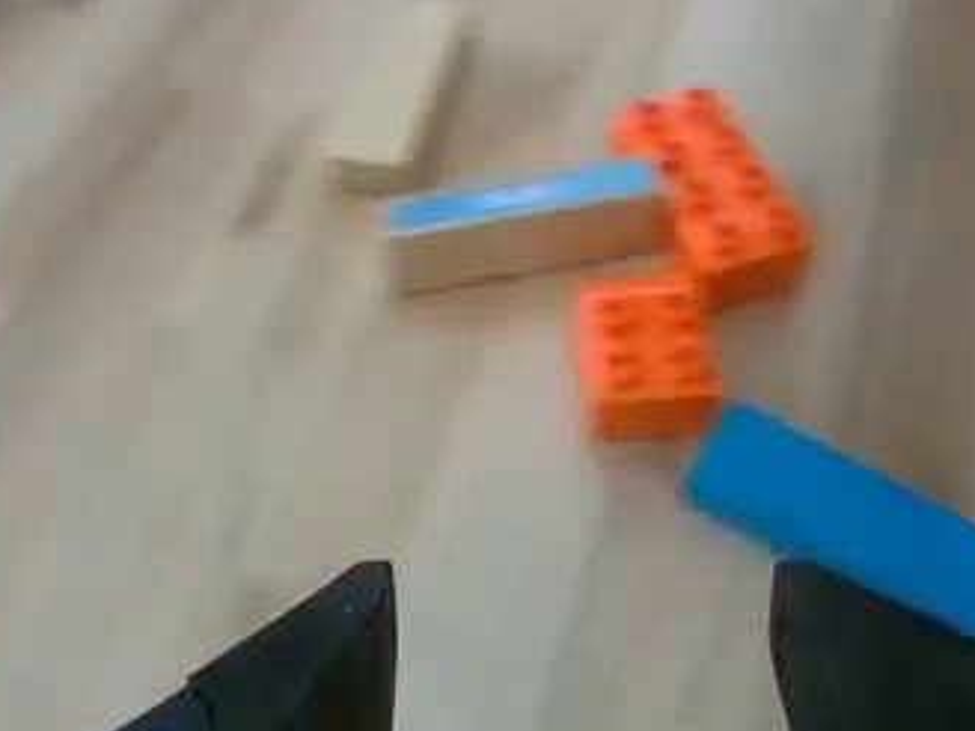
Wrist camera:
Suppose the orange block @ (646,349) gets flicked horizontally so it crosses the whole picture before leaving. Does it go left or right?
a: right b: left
b: left
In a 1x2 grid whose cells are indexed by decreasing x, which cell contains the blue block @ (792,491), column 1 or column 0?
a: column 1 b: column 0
b: column 0
